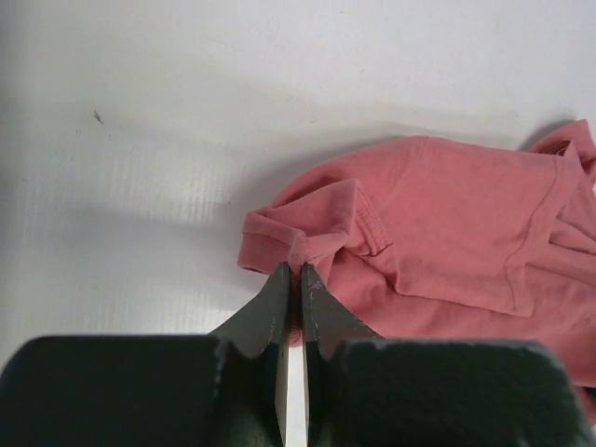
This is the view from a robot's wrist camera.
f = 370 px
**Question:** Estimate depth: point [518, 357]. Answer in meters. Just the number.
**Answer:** 0.033

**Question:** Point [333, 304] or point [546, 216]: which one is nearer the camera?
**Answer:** point [333, 304]

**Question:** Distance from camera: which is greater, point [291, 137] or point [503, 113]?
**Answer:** point [503, 113]

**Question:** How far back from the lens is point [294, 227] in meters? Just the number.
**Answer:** 0.176

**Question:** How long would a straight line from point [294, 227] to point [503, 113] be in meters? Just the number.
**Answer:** 0.261

